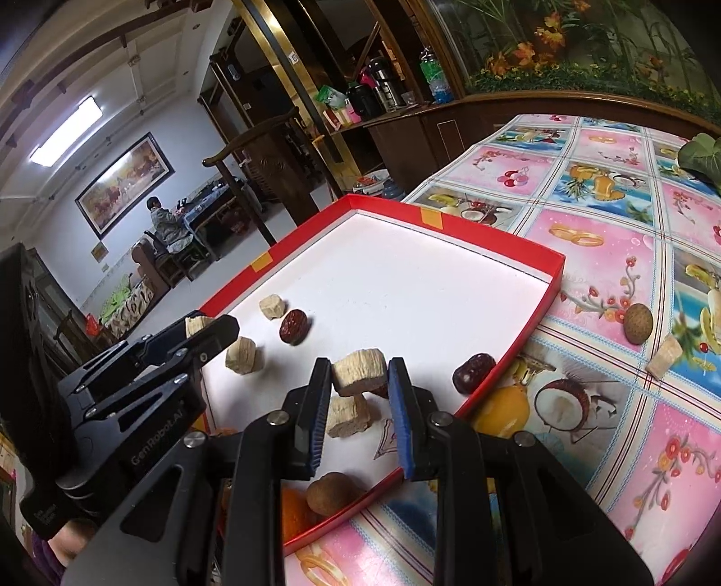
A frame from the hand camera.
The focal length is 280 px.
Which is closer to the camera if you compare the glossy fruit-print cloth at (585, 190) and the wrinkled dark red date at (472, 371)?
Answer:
The wrinkled dark red date.
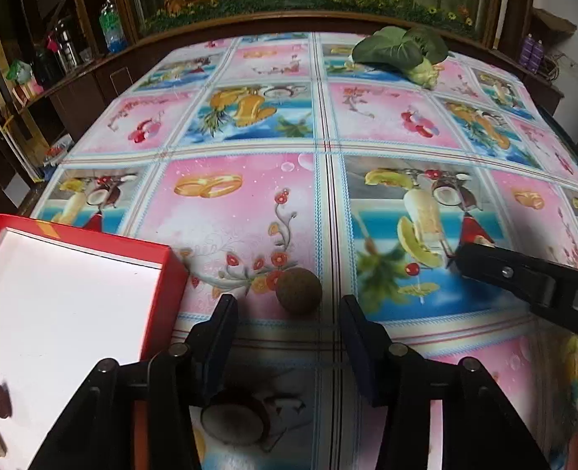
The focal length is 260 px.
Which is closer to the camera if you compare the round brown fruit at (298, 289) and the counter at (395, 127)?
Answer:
The round brown fruit.
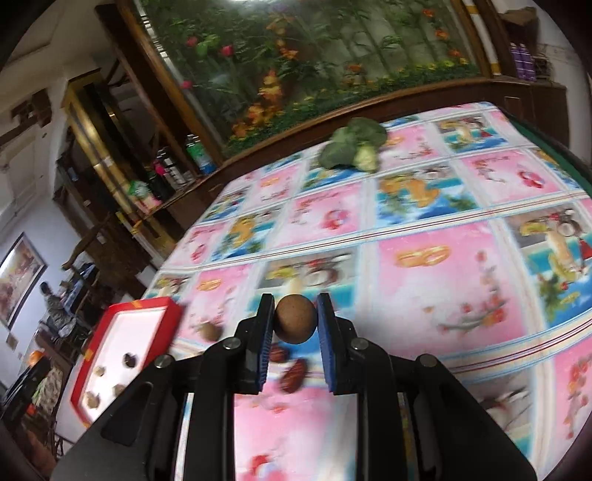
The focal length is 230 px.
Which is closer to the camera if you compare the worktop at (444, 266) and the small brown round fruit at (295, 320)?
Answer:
The small brown round fruit.
